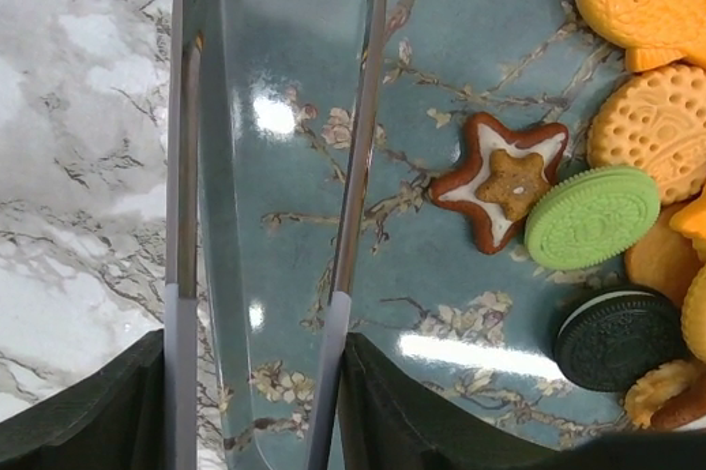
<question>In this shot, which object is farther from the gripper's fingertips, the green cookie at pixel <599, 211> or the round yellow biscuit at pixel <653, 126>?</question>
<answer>The round yellow biscuit.</answer>
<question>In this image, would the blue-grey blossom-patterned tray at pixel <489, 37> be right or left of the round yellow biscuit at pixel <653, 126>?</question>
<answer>Left.</answer>
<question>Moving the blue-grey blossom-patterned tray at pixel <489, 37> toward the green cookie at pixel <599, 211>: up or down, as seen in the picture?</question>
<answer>Down.</answer>
